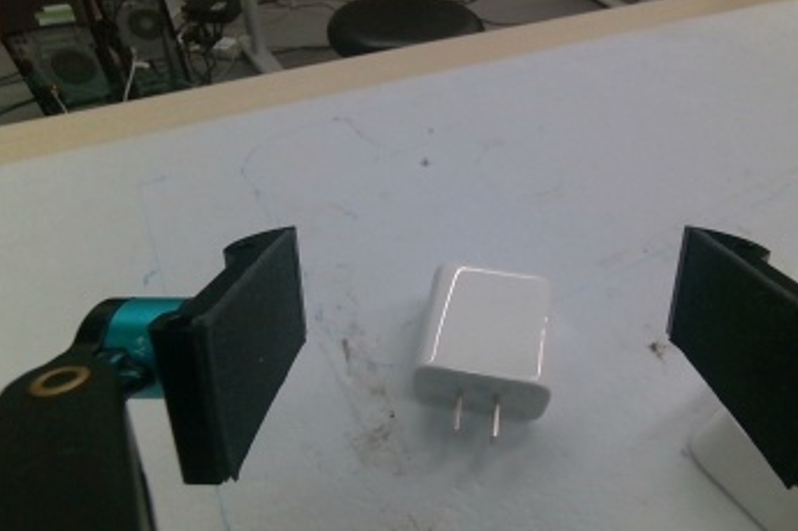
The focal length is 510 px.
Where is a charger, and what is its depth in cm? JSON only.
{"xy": [479, 372], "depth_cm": 16.6}
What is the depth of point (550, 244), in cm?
24.8
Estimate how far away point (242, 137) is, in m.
0.293
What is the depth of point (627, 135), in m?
0.320
